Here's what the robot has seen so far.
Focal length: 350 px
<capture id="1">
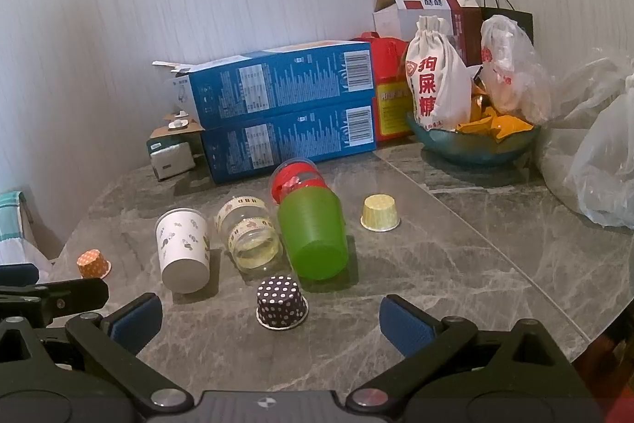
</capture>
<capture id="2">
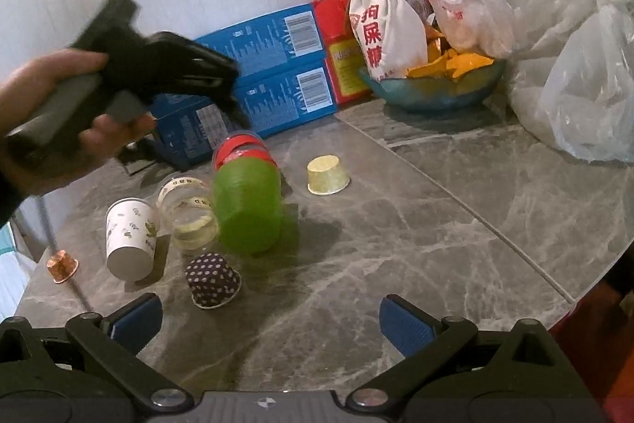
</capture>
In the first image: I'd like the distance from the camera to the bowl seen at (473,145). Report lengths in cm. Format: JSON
{"estimate_cm": 41.5}
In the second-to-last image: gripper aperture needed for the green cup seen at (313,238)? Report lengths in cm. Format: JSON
{"estimate_cm": 6.2}
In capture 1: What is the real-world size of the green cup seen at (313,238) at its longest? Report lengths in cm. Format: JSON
{"estimate_cm": 9.8}
